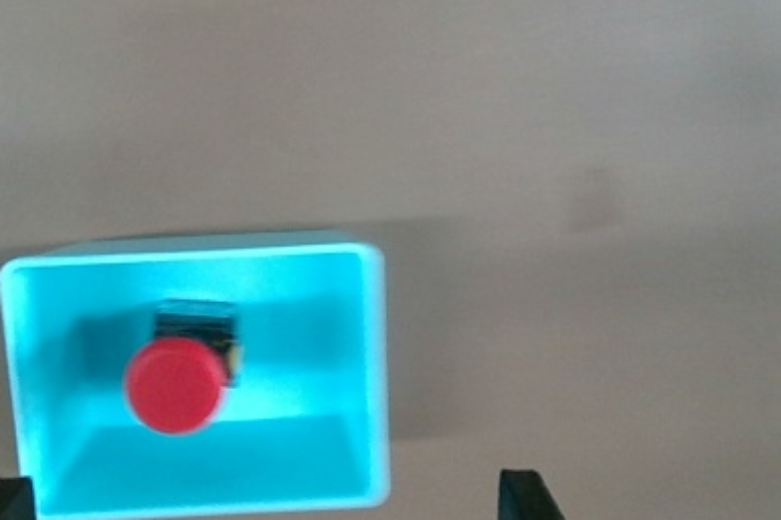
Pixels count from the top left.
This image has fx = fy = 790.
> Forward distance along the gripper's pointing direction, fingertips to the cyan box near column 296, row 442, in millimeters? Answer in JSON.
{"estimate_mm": 203}
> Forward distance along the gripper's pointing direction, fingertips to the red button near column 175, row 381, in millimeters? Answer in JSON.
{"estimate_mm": 148}
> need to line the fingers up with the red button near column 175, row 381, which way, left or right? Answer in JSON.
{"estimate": "left"}
